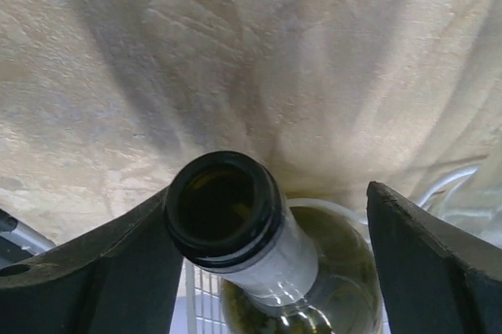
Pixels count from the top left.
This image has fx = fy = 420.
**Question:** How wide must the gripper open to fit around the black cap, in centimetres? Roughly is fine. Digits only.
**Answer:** 3

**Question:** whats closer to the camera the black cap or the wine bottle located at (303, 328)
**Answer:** black cap

